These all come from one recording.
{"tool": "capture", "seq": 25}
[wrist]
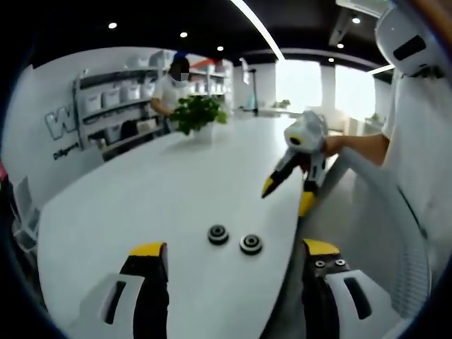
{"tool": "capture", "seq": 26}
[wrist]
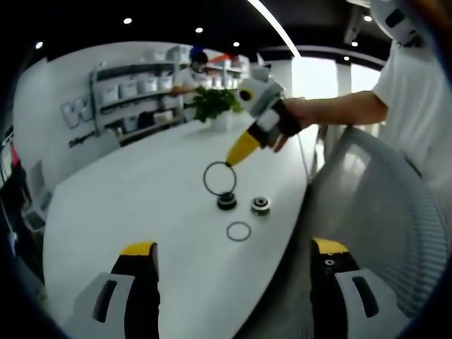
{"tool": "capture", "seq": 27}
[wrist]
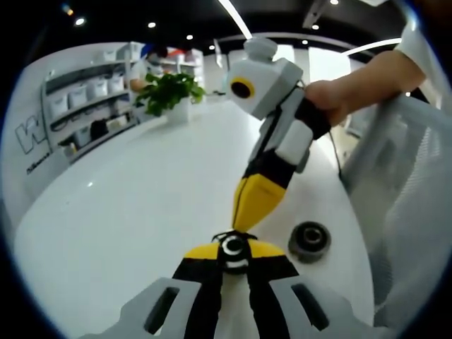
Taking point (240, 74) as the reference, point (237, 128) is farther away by 14.8 in.
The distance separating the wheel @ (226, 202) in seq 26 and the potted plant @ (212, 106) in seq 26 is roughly 28.7 in.
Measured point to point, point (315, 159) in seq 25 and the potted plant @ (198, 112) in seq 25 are 28.4 in apart.
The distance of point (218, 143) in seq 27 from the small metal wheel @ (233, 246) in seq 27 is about 12.0 in.
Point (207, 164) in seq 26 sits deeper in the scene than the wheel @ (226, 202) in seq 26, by 8.4 in.
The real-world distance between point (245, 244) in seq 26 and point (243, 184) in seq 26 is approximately 7.1 in.
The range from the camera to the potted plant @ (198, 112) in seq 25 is 31.7 in.
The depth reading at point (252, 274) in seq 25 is 8.3 in.
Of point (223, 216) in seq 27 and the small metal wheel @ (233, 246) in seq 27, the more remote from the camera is point (223, 216) in seq 27.
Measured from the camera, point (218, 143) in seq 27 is 15.3 in away.
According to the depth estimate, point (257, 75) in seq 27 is 4.6 in from the camera.
